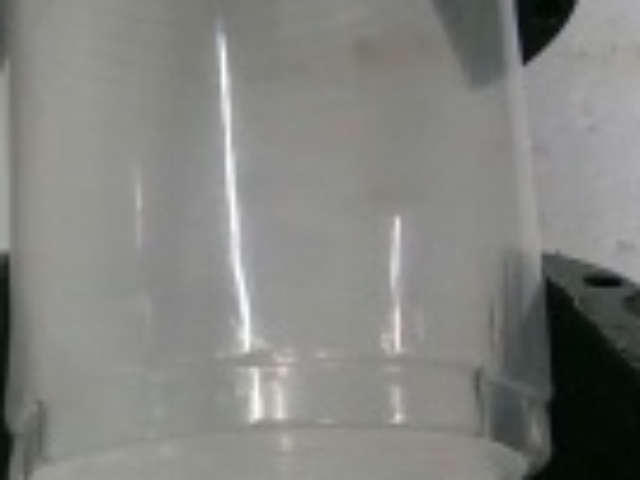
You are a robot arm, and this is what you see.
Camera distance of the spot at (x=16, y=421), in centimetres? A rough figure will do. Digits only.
9
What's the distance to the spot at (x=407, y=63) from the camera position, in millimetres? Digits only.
87
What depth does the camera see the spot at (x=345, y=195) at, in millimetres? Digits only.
84
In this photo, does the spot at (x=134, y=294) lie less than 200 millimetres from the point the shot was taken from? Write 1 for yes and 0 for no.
1
